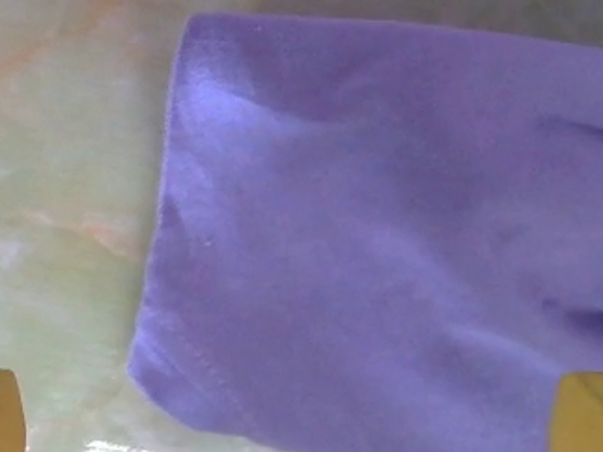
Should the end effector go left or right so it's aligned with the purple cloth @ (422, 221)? right
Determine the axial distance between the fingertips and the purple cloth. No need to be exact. about 0.08 m
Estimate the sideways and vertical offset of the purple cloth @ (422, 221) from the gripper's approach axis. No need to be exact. 0.03 m right; 0.04 m down
